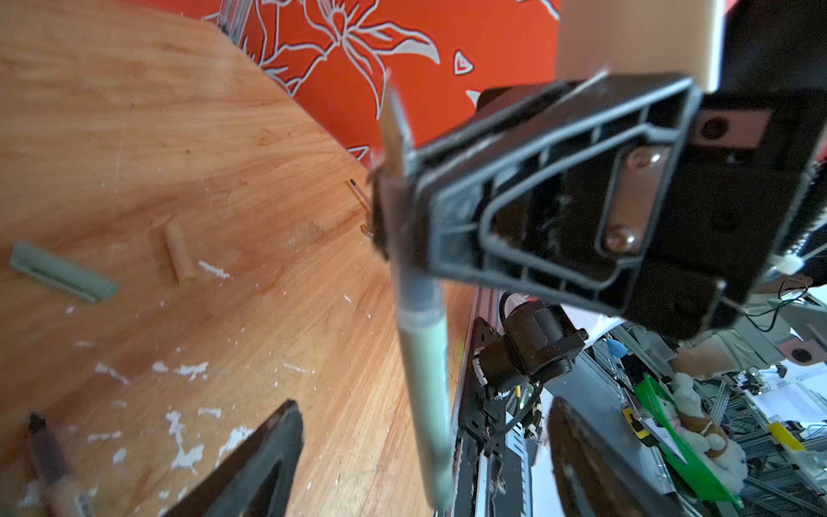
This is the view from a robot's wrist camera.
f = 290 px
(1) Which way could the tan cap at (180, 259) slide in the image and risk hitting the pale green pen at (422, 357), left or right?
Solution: right
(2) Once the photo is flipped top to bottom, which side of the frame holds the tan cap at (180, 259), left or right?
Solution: left
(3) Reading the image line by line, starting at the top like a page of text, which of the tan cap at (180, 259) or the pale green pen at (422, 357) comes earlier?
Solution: the tan cap
